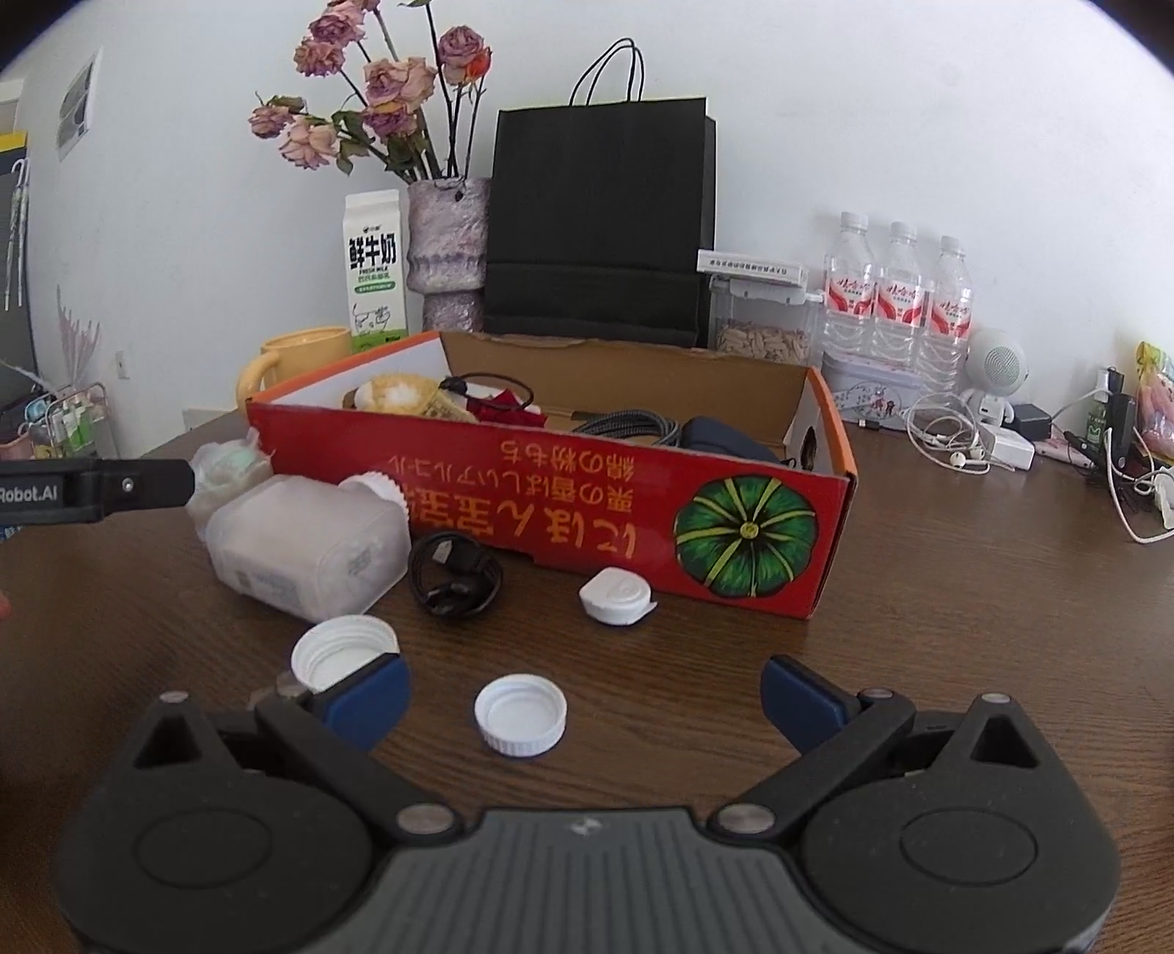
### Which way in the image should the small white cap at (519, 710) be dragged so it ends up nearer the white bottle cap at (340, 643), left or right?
left

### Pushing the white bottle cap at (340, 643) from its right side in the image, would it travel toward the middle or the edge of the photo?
the edge

